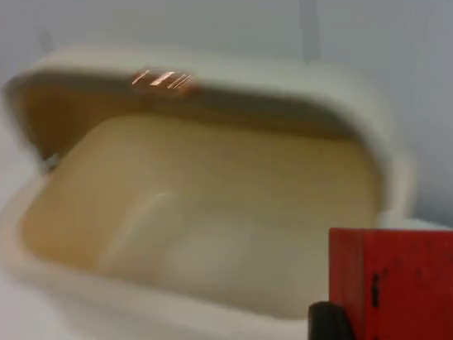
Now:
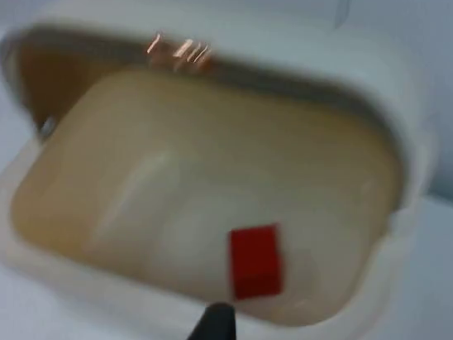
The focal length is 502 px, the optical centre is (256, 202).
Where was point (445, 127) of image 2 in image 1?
[444, 141]
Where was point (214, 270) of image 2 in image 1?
[221, 285]
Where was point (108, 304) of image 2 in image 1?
[116, 306]
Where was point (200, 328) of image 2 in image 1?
on the gripper
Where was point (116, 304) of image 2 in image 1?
[124, 305]
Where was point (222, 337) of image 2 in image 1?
on the gripper
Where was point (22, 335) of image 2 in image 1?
out of view
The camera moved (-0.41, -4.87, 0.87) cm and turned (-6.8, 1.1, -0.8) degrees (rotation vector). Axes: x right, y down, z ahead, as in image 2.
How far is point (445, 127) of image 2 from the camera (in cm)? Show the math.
Match in image 1: (444, 141)
Lens distortion: small
Without the rotation = (444, 141) rotated by (6.8, -1.1, 0.8) degrees = (438, 83)
Parallax in y = 83 - 127 = -44 px
Pixels from centre = 83 - 202 = -119 px
Depth = (focal length * move down - pixels from centre * move ahead) / parallax = (502 * (-4.87) - (-119) * 0.87) / (-44) = (-2444.74 - (-103.53)) / (-44) = -2341.21 / (-44) = 53.2 cm
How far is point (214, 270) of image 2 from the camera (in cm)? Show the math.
Match in image 1: (221, 285)
Lens distortion: small
Without the rotation = (221, 285) rotated by (6.8, -1.1, 0.8) degrees = (211, 224)
Parallax in y = 224 - 270 = -46 px
Pixels from centre = 224 - 202 = 22 px
Depth = (focal length * move down - pixels from centre * move ahead) / parallax = (502 * (-4.87) - 22 * 0.87) / (-46) = (-2444.74 - 19.14) / (-46) = -2463.88 / (-46) = 53.6 cm
